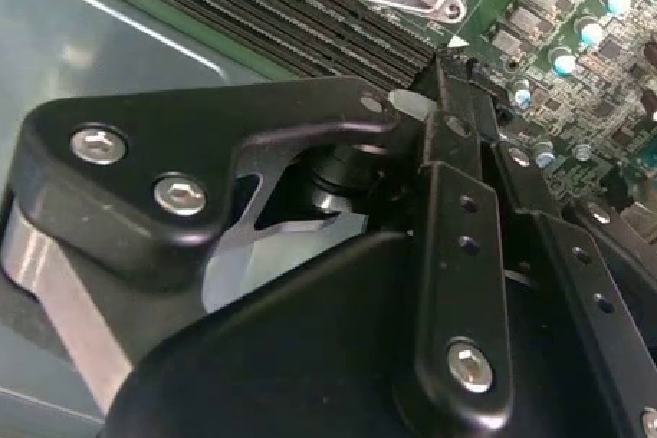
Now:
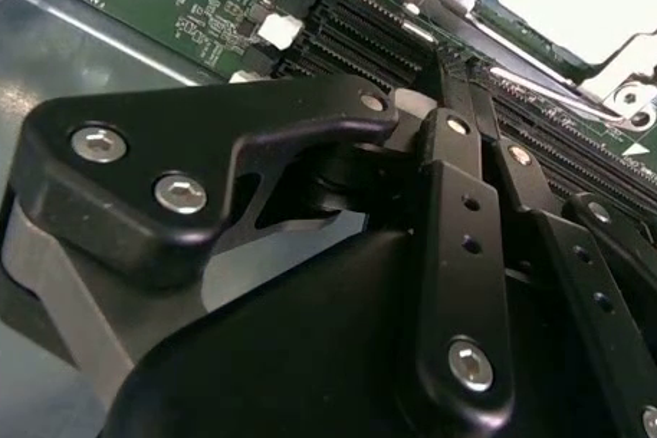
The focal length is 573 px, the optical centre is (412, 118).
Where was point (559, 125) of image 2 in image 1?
[386, 20]
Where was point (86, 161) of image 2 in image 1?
on the gripper
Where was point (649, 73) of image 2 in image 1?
out of view
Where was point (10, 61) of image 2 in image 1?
out of view
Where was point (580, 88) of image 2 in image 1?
out of view
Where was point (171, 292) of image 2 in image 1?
on the gripper
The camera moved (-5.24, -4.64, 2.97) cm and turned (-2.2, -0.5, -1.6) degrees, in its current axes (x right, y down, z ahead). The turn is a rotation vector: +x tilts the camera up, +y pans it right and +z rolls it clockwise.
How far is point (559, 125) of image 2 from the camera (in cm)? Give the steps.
Same point in image 1: (386, 20)
Lens distortion: small
Without the rotation = (386, 20) rotated by (2.2, 0.5, 1.6) degrees = (394, -3)
Shift in x = 394 - 559 = -165 px
Pixels from centre = 394 - 412 = -18 px
Depth = (focal length · move right - pixels from centre · move ahead) / shift = (573 · (-5.24) - (-18) · 2.97) / (-165) = (-3002.52 - (-53.46)) / (-165) = -2949.06 / (-165) = 17.9 cm
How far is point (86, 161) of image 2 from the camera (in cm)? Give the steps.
Same point in image 1: it moves with the camera, so can't triangulate
Estimated depth ≈ 6.7 cm
